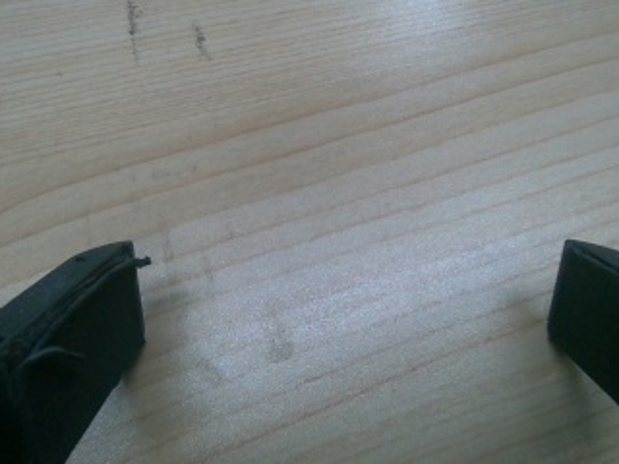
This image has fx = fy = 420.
Given the spot at pixel (418,300) and the spot at pixel (55,430), return the one farther from the camera.

the spot at pixel (418,300)

Given the spot at pixel (536,283) and the spot at pixel (206,87), return the one farther from the camera.

the spot at pixel (206,87)

Given the spot at pixel (86,287) and the spot at pixel (567,86), return the one farther from the camera.

the spot at pixel (567,86)

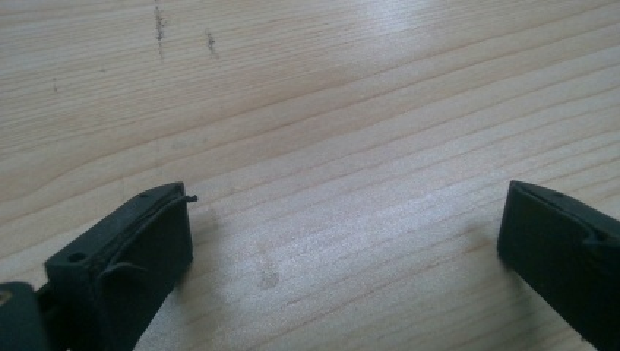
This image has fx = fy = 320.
Given the spot at pixel (246,236) and the spot at pixel (48,107), return the one farther from the camera.

the spot at pixel (48,107)

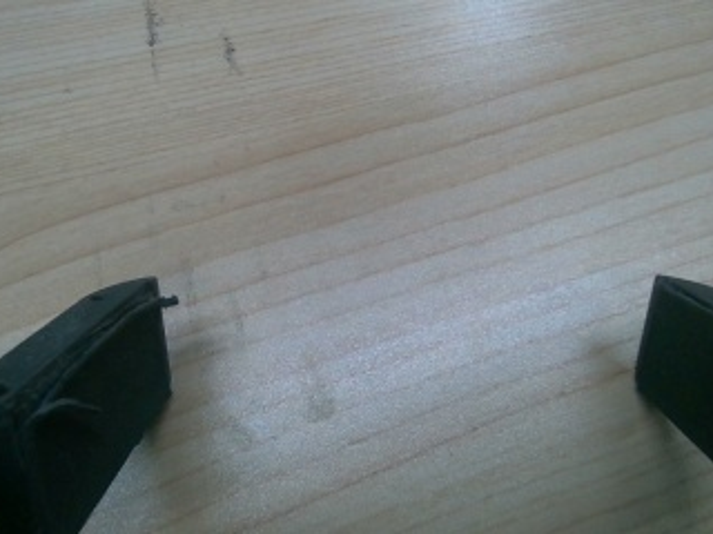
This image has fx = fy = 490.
Given the spot at pixel (297,314) and the spot at pixel (702,134), return the one farther from the camera.

the spot at pixel (702,134)

